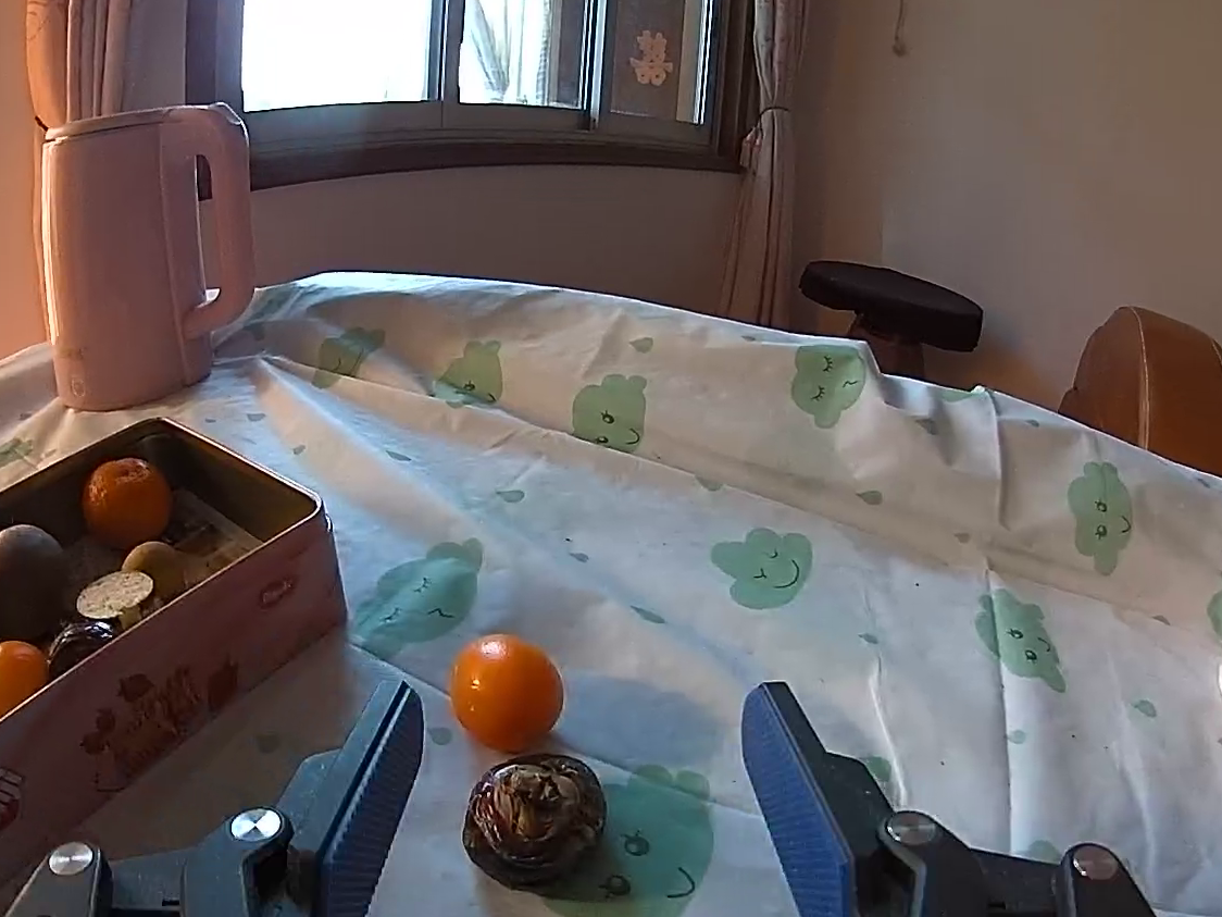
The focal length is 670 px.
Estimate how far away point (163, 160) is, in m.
0.34
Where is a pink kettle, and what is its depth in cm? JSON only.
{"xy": [133, 312], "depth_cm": 37.9}
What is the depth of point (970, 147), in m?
1.75
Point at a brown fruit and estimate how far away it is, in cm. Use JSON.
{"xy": [17, 587], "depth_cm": 18.9}
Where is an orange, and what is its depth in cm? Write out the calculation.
Pixel: (507, 691)
Edges: (452, 666), (557, 718)
Apparent size = √((557 - 452)² + (718 - 666)²) = 117 px
True size ≈ 3.6 cm
Depth = focal length · true size / apparent size = 670 · 3.6 / 117 = 20.6 cm
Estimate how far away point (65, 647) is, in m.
0.17
